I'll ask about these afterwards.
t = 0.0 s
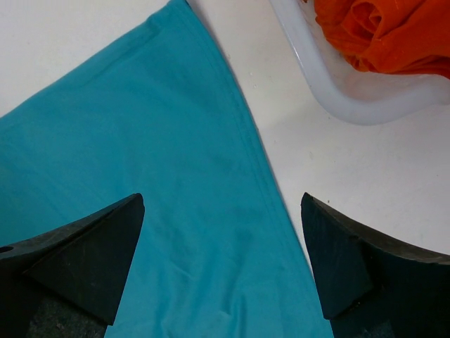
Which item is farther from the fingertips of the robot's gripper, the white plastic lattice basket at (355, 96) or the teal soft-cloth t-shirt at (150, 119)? teal soft-cloth t-shirt
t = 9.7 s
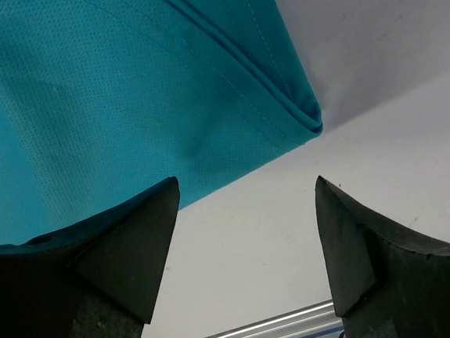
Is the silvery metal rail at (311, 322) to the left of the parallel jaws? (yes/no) no
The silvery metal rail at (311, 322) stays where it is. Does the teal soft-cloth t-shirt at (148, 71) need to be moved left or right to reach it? right
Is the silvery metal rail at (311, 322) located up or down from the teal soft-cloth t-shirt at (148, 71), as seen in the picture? down
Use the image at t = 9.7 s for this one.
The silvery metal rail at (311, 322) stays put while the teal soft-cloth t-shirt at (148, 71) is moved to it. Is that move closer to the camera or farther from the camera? farther
